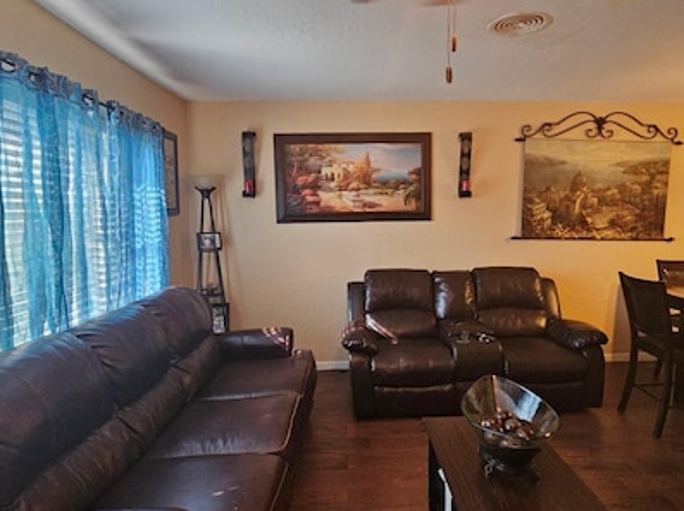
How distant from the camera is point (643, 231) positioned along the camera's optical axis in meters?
4.13

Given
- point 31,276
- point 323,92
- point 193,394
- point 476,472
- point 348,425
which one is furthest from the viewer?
point 323,92

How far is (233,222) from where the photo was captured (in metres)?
4.22

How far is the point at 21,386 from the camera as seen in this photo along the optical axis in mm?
1577

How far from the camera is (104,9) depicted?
2.32 metres

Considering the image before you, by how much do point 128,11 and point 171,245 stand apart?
6.31 feet

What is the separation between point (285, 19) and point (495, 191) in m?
2.55

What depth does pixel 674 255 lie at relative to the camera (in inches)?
163

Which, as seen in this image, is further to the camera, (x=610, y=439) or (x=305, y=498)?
(x=610, y=439)

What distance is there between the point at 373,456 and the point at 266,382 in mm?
772

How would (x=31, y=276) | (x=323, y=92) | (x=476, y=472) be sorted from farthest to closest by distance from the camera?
(x=323, y=92), (x=31, y=276), (x=476, y=472)

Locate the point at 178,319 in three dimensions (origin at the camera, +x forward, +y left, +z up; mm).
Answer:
(2774, 957, -383)

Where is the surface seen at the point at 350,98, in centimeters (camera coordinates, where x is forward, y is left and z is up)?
(402, -9, 136)

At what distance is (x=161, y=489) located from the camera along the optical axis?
1.70 m

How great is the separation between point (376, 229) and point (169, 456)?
270 cm

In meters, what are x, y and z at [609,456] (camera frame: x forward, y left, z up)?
(2.57, -1.58, -1.19)

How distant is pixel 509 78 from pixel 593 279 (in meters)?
2.10

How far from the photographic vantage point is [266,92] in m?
3.83

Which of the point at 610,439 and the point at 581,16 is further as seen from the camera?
the point at 610,439

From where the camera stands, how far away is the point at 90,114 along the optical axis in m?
2.56

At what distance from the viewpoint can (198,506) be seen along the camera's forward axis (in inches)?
62.2

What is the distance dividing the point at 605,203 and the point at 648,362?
1.58m

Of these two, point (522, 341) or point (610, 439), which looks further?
point (522, 341)
